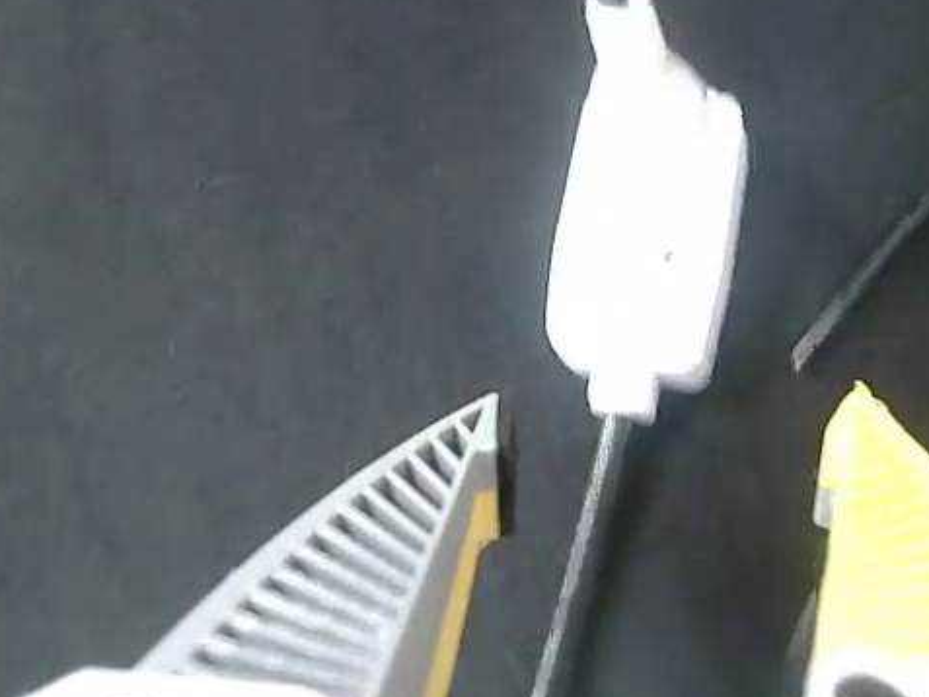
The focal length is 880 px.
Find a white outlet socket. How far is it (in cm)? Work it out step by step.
Position in the image: (645, 240)
Opposite edges: (568, 191), (738, 214)
Size in the image = √((738 - 568)² + (214 - 191)²) = 172 px
True size ≈ 3.1 cm
Distance from the camera = focal length · true size / size in the image = 880 · 3.1 / 172 = 15.9 cm
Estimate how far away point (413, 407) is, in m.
0.180
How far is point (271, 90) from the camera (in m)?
0.220
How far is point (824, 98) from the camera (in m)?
0.183
